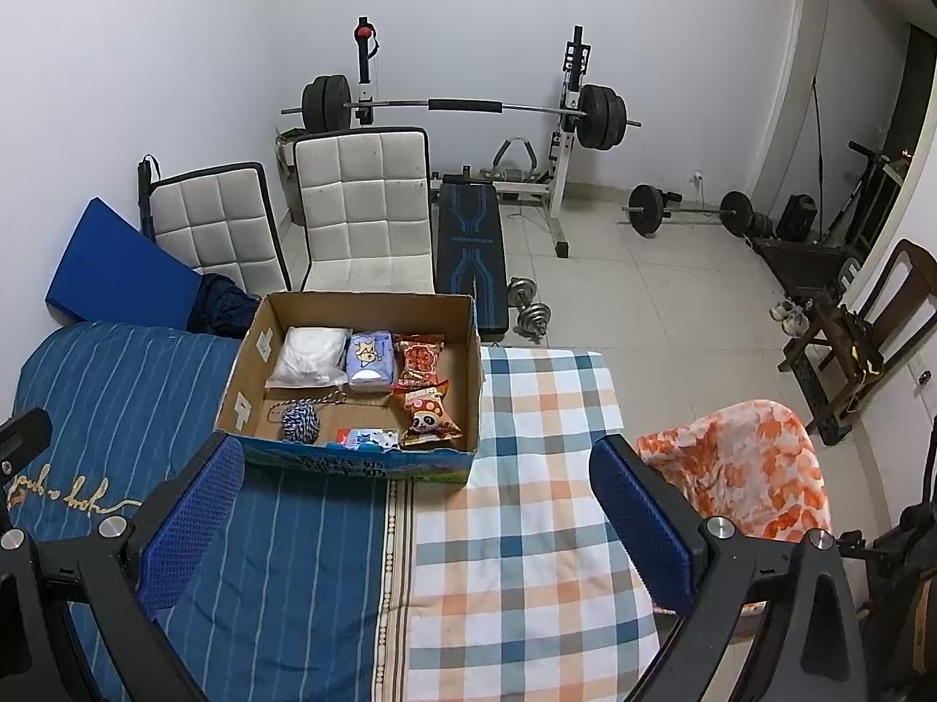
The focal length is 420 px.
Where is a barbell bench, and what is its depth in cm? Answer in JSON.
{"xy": [465, 236], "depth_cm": 177.8}
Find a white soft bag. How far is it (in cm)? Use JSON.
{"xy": [309, 366], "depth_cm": 59.5}
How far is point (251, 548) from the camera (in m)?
0.459
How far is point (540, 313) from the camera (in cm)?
156.5
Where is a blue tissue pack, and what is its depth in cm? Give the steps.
Location: (370, 366)
Edges: (345, 362), (394, 362)
Span in pixels = 394 - 345 = 49 px
Actual span ~ 7.5 cm
Depth = focal length * actual span / span in pixels = 420 * 7.5 / 49 = 64.3 cm
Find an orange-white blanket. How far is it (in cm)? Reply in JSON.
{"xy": [742, 467], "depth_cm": 47.8}
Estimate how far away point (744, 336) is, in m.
1.575
